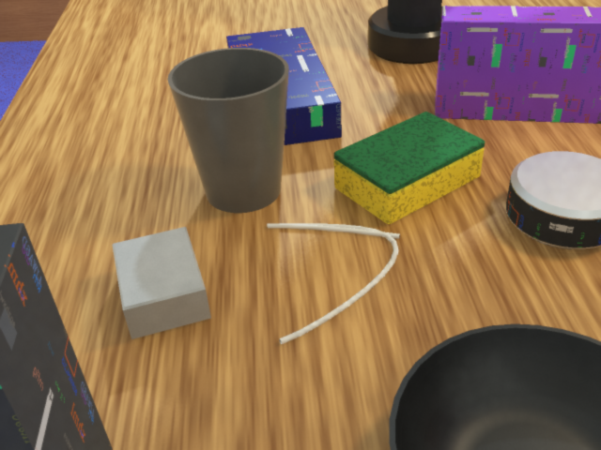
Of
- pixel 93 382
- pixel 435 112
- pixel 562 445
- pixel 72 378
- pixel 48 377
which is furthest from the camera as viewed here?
pixel 435 112

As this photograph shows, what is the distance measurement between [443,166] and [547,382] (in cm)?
19.7

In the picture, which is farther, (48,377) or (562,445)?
(562,445)

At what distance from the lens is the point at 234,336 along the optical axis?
1.390ft

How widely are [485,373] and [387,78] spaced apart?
413 millimetres

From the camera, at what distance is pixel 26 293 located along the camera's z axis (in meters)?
0.252

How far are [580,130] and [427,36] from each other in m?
0.198

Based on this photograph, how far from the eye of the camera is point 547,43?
570mm

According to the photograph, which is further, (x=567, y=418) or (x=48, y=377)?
(x=567, y=418)

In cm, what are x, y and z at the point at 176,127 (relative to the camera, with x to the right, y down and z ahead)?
(-12.1, -9.5, 64.3)

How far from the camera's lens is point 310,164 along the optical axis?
0.579 meters

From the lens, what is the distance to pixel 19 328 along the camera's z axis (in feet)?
0.792

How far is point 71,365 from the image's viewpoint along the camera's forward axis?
0.298 metres

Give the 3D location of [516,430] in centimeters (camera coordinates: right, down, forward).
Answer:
(11.6, 11.1, 35.4)

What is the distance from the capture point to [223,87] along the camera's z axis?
0.534m

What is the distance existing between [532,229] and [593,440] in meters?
0.169

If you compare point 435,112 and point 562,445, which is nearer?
point 562,445

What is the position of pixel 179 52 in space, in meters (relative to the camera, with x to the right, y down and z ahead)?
(-0.144, -0.207, 0.789)

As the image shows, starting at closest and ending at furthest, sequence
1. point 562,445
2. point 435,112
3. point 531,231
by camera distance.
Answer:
point 562,445, point 531,231, point 435,112

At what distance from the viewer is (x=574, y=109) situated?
60.3cm

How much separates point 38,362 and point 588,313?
332mm

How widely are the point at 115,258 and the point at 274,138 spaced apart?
146 millimetres

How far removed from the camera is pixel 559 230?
46.1 centimetres
